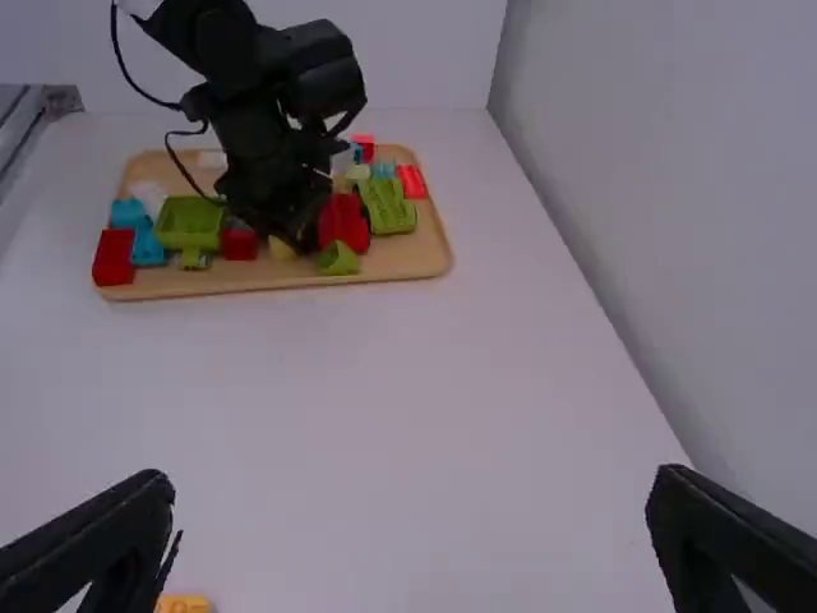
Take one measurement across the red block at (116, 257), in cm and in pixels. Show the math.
Actual span ≈ 3.2 cm
Endpoints: (95, 257), (129, 257)
Span in pixels = 129 - 95 = 34 px
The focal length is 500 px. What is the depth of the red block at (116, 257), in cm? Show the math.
Distance from the camera = focal length × actual span / span in pixels = 500 × 3.2 / 34 = 47.1 cm
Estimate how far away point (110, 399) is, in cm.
42.6
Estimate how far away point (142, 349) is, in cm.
46.3
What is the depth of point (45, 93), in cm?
69.3
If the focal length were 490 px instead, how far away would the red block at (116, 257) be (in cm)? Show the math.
Distance from the camera = focal length × actual span / span in pixels = 490 × 3.2 / 34 = 46.1 cm
